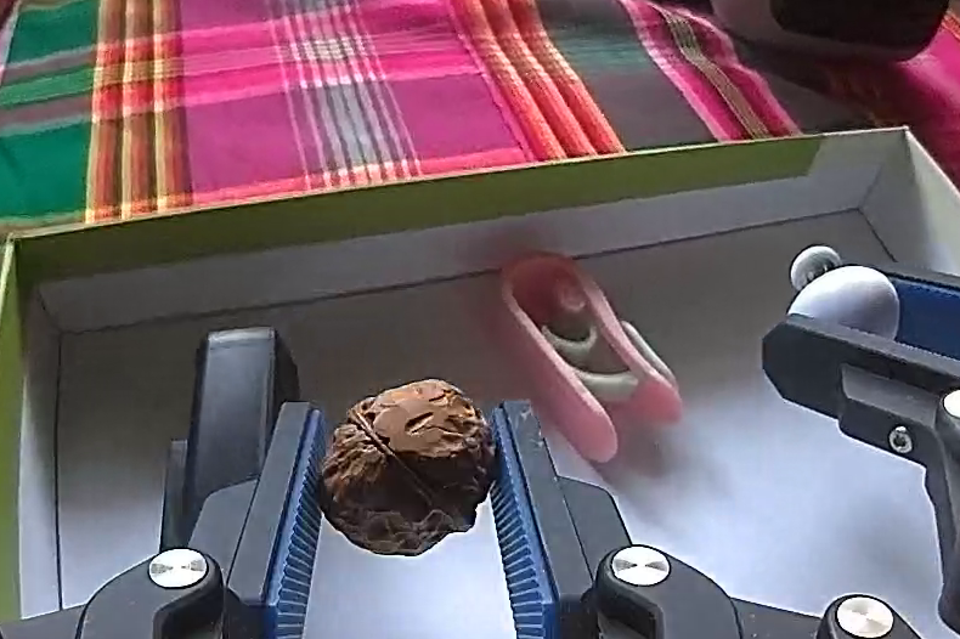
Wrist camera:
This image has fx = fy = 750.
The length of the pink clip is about 3.9 centimeters.
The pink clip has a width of 2.4 centimeters.
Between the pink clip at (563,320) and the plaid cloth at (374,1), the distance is 15.9 centimeters.
